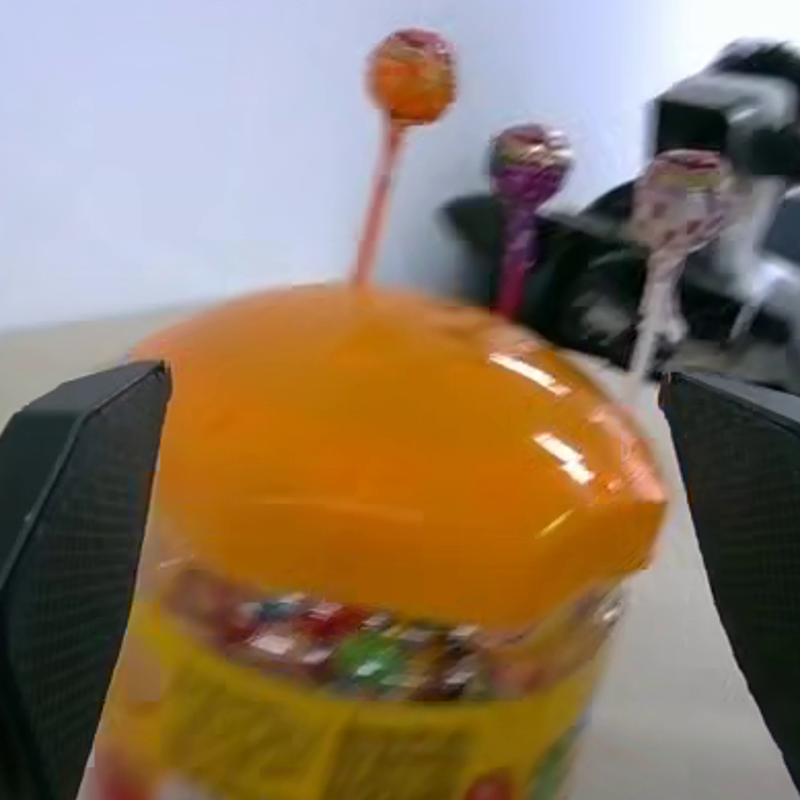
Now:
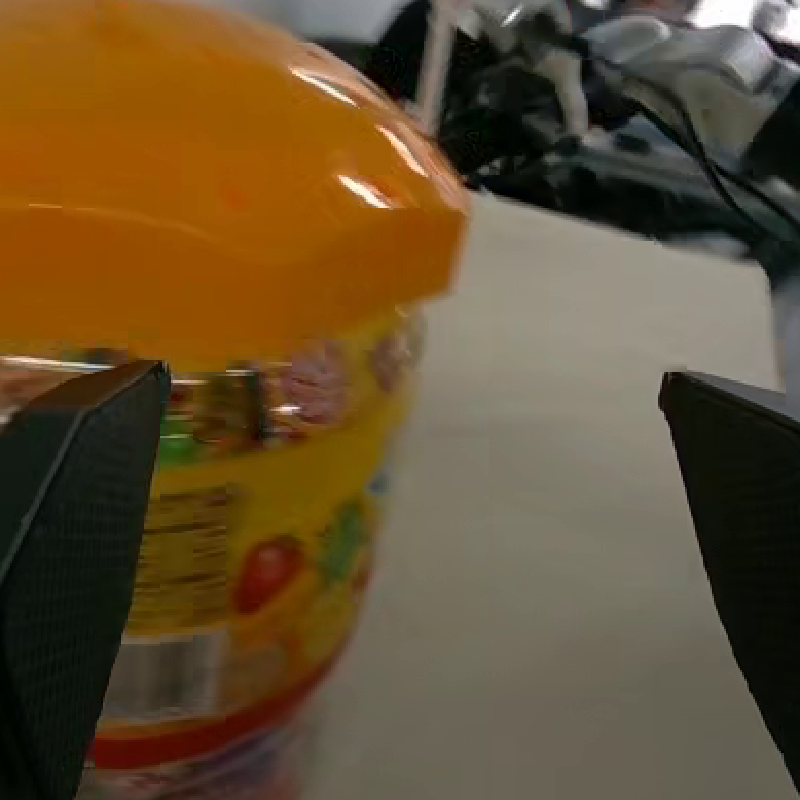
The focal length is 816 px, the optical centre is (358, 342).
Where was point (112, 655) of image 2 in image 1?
on the gripper
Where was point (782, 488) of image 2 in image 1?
on the gripper
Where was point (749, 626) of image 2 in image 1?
on the gripper
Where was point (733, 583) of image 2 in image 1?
on the gripper
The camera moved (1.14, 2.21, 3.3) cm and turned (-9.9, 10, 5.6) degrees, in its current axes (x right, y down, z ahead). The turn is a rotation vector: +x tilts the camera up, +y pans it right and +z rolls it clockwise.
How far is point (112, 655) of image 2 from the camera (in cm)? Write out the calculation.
Same point in image 1: it moves with the camera, so can't triangulate
Depth by eye ≈ 8.2 cm
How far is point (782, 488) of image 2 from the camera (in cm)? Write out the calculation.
Same point in image 1: it moves with the camera, so can't triangulate
Depth by eye ≈ 7.5 cm
